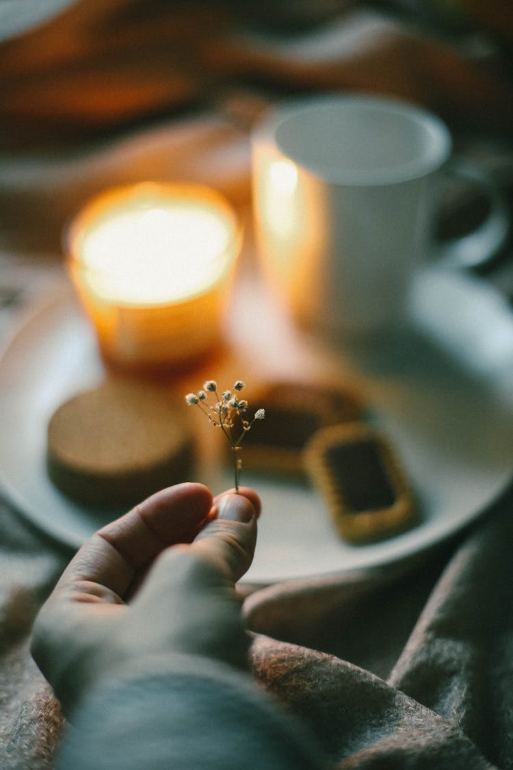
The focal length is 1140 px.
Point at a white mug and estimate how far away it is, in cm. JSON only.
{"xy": [353, 208], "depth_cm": 48.6}
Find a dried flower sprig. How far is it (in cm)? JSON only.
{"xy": [227, 416], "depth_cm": 34.3}
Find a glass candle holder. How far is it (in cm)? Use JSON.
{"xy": [154, 270], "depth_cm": 52.3}
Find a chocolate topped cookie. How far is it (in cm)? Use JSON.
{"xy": [295, 423], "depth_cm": 46.8}
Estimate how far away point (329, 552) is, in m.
0.406
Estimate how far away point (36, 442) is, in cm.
43.1
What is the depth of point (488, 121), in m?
0.636
